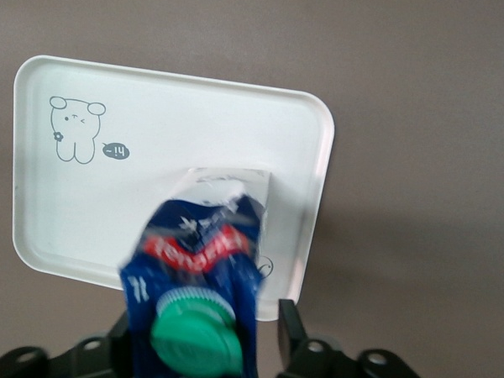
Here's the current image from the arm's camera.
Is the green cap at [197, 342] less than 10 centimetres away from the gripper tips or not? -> Yes.
